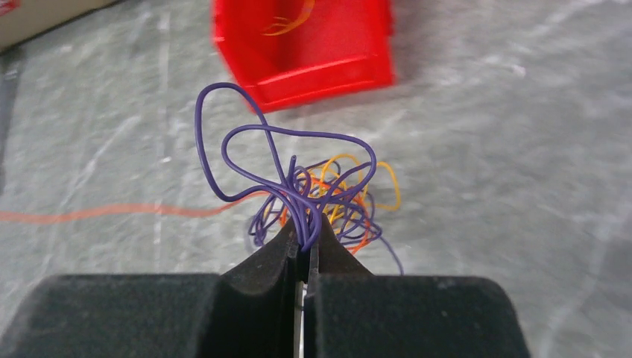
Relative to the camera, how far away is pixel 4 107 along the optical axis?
1.543ft

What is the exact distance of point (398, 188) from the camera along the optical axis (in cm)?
24.7

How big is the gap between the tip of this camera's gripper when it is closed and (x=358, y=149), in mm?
126

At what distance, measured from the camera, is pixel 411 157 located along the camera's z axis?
0.246 metres

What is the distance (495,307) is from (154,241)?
0.358m

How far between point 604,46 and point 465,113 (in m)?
0.093

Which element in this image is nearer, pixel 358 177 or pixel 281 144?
pixel 358 177

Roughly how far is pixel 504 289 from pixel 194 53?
35.7cm

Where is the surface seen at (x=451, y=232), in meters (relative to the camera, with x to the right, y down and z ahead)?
(0.092, 0.039, 0.229)

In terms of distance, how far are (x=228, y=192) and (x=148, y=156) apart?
11.6cm

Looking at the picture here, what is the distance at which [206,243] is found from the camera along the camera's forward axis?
1.005 feet

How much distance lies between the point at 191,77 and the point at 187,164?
95mm

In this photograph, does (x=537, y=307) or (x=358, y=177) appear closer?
(x=537, y=307)

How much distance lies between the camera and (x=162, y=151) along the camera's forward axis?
0.344 meters

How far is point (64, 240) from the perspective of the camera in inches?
15.14

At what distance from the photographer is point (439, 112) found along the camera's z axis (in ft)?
0.799

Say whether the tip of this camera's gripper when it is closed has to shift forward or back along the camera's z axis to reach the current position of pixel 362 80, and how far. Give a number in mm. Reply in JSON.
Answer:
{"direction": "forward", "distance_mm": 85}

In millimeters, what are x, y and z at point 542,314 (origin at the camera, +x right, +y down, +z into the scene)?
(140, 87, 203)

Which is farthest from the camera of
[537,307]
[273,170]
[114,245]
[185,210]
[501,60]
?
[114,245]

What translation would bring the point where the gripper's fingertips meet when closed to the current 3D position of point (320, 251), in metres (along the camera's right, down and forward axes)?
(0.005, 0.003, -0.055)

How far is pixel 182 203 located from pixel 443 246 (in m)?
0.247

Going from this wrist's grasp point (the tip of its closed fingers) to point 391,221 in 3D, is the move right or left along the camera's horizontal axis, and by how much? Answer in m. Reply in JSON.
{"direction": "right", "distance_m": 0.059}

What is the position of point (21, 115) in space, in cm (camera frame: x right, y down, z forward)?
(-42.7, -8.7, 45.4)

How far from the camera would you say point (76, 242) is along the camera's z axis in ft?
1.233

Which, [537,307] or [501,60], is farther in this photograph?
[501,60]

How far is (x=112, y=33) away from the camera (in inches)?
15.90

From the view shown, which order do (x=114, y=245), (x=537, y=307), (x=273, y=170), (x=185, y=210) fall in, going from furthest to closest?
(x=114, y=245), (x=185, y=210), (x=273, y=170), (x=537, y=307)
